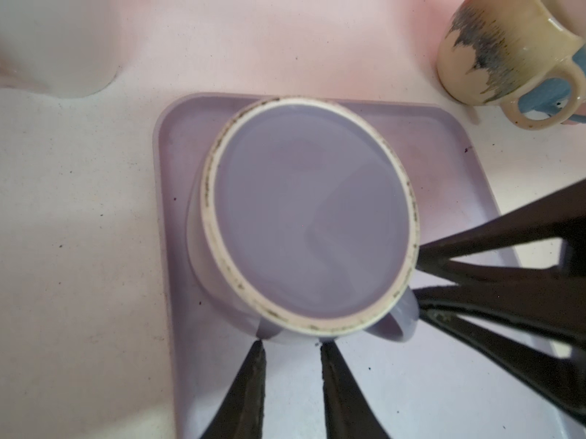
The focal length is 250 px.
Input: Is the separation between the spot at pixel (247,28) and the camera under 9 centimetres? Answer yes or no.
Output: No.
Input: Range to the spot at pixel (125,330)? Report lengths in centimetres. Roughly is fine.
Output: 12 centimetres.
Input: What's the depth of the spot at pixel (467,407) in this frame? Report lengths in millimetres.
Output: 171 millimetres.
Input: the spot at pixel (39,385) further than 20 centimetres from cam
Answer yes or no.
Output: No.
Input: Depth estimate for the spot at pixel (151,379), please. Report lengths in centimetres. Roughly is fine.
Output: 12 centimetres.
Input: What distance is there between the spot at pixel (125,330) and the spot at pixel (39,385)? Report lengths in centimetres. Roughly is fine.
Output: 4 centimetres.
